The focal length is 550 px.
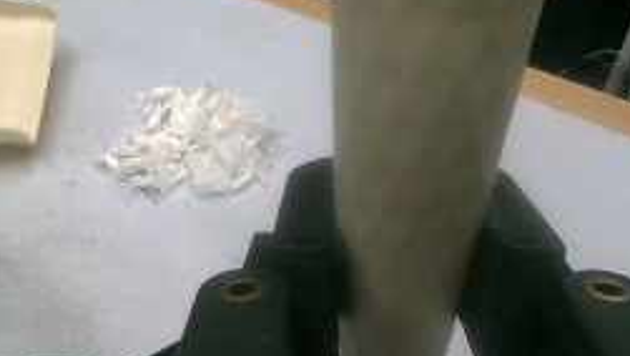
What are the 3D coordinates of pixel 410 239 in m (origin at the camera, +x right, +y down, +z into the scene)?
(0.014, 0.009, 0.079)

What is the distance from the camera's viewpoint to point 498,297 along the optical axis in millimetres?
77

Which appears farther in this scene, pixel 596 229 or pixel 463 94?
pixel 596 229

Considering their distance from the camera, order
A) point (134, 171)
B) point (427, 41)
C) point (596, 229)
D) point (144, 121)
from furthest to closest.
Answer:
point (144, 121), point (134, 171), point (596, 229), point (427, 41)

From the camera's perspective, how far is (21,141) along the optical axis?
0.375 metres

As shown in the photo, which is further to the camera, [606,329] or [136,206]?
[136,206]

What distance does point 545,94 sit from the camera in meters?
0.506

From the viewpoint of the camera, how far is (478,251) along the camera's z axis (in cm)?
8.5

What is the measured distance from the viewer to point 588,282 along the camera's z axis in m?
0.071

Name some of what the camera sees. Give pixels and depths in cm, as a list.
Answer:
- scraps (189, 144): 40.3 cm
- handle (420, 139): 6.8 cm

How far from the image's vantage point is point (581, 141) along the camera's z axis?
1.364 feet

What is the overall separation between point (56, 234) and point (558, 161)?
342 millimetres

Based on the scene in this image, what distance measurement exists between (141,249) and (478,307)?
0.882 ft

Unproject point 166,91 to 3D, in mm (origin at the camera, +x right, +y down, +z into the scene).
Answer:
(-119, -70, 453)

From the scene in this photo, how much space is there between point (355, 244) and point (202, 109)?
1.202 feet

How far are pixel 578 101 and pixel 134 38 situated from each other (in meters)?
0.426

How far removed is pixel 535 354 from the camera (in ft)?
0.257

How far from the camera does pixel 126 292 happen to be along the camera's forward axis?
298 millimetres
